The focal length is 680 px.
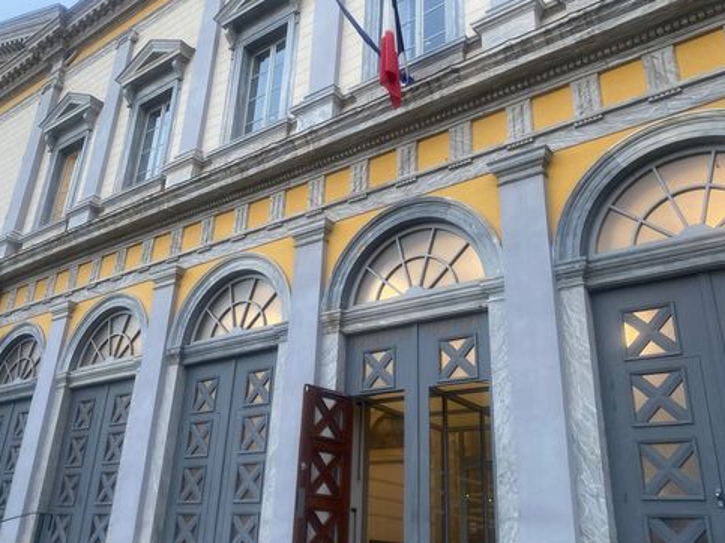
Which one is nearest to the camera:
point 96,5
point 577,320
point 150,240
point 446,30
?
point 577,320

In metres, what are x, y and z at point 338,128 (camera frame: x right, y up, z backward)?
(-0.29, 1.70, -7.97)

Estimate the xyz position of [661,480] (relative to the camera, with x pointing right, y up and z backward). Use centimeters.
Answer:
(220, -154, -505)

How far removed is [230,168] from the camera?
29.5 feet

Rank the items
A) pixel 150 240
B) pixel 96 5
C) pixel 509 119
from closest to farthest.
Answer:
pixel 509 119
pixel 150 240
pixel 96 5

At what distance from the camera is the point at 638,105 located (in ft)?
19.7

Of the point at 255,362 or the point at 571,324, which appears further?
the point at 255,362

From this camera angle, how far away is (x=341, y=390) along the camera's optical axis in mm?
7160

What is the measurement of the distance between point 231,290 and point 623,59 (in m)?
5.38

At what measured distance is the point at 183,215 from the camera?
9723mm

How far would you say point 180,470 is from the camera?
831 centimetres

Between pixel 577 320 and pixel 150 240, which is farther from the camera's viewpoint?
pixel 150 240

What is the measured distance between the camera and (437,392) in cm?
686

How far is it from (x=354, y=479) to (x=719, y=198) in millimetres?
4320

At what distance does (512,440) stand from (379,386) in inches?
67.1

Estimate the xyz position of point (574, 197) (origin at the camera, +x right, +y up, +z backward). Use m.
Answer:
(1.90, 0.67, -6.11)

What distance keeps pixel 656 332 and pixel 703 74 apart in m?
2.22

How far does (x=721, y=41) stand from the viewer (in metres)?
5.78

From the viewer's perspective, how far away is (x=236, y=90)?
10256mm

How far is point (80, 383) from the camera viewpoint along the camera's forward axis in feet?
33.4

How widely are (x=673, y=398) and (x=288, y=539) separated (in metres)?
3.80

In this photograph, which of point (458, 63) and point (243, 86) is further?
point (243, 86)

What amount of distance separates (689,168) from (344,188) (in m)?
3.73
